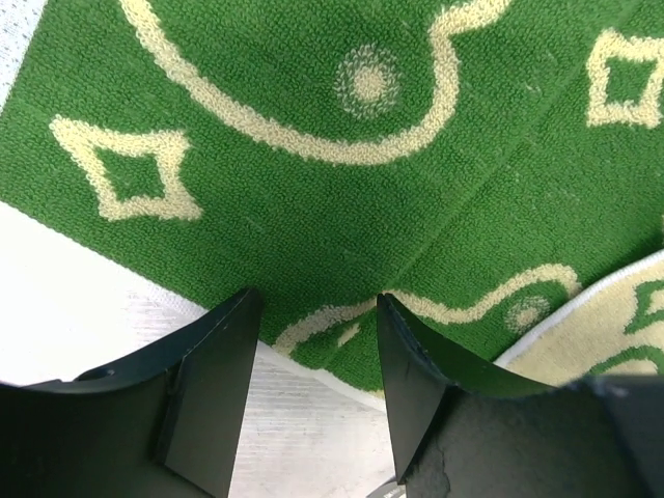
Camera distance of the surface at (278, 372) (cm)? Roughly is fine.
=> That's 17 cm.
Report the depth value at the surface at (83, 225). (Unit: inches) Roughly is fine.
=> That's 5 in.
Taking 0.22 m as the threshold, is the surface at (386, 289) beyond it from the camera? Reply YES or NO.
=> NO
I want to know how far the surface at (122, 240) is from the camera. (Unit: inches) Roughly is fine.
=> About 5 in.
